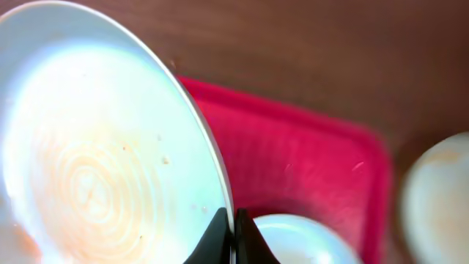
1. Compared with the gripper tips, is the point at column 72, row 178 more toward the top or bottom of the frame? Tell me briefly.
The point at column 72, row 178 is nearer the top of the frame than the gripper tips.
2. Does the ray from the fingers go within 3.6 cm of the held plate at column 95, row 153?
Nope.
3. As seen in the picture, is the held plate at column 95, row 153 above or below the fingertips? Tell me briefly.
The held plate at column 95, row 153 appears above the fingertips in the picture.
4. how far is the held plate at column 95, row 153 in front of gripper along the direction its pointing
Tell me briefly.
Around 2.5 cm forward.
